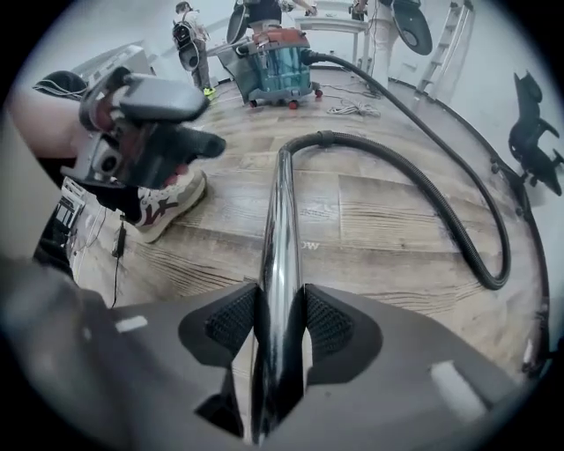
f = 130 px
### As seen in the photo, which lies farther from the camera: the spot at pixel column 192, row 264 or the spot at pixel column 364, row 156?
spot at pixel column 364, row 156

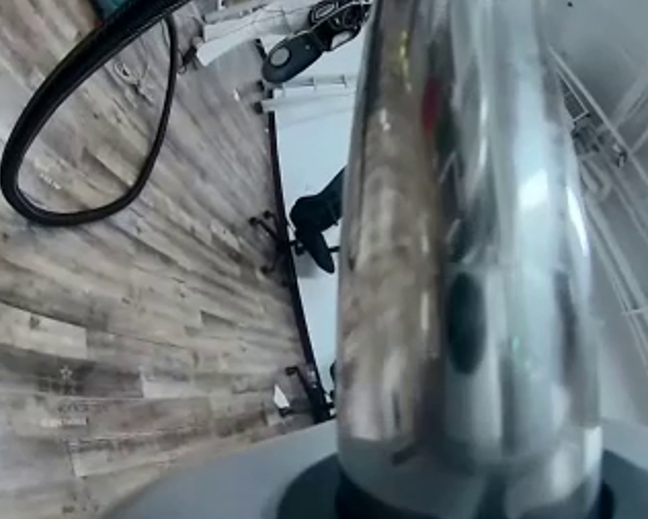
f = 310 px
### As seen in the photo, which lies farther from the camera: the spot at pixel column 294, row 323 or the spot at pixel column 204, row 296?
spot at pixel column 294, row 323

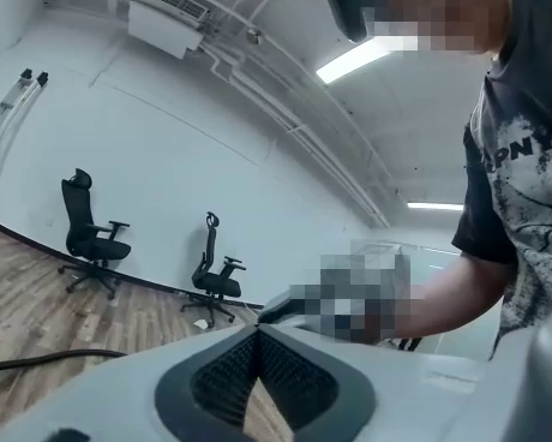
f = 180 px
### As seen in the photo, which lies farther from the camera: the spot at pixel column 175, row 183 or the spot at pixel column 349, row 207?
spot at pixel column 349, row 207

